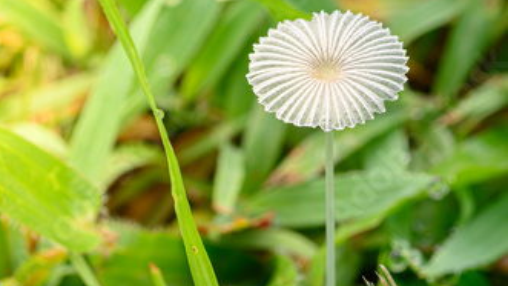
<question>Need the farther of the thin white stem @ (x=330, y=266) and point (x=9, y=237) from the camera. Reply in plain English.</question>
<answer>Point (x=9, y=237), it's more distant.</answer>
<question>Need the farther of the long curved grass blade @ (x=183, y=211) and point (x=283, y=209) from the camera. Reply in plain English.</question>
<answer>Point (x=283, y=209), it's more distant.</answer>
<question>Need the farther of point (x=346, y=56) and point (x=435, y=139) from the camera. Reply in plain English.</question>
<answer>Point (x=435, y=139), it's more distant.</answer>
